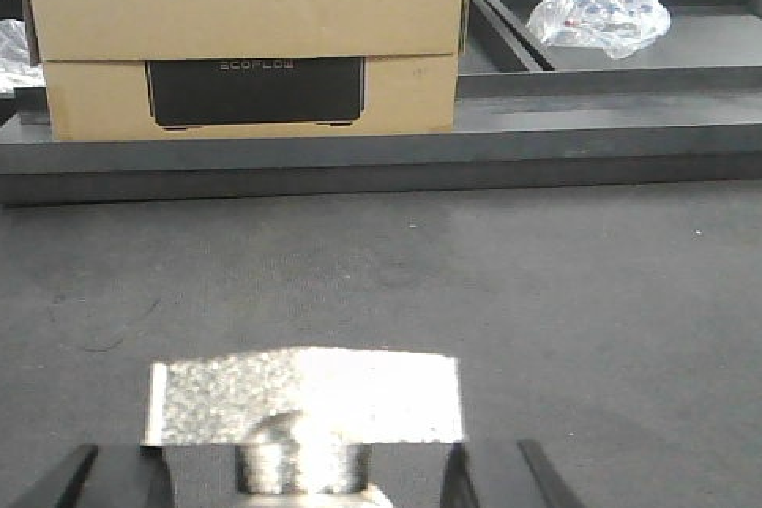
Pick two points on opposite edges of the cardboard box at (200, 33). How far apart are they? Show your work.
Real span: about 47.2 cm
Edge pixels: (35, 33), (459, 33)
Apparent span = 459 - 35 = 424 px
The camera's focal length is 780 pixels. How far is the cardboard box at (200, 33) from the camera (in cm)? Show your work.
Depth = focal length * real span / apparent span = 780 * 47.2 / 424 = 86.8 cm
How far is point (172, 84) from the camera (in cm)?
89.8
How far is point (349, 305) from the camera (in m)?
0.775
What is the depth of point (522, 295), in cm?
79.1
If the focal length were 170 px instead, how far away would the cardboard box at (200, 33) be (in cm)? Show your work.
Depth = focal length * real span / apparent span = 170 * 47.2 / 424 = 18.9 cm
